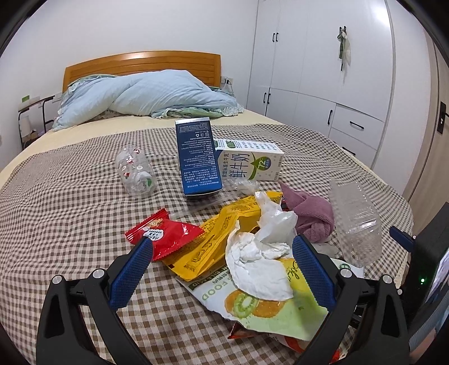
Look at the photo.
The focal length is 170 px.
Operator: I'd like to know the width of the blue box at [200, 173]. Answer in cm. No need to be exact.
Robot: 6 cm
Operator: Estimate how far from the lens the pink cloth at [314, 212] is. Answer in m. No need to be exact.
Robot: 0.22 m
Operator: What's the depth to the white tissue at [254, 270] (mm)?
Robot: 147 mm
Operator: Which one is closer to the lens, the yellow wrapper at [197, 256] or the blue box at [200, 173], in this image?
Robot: the yellow wrapper
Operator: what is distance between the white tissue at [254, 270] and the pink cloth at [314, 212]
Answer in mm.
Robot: 127 mm
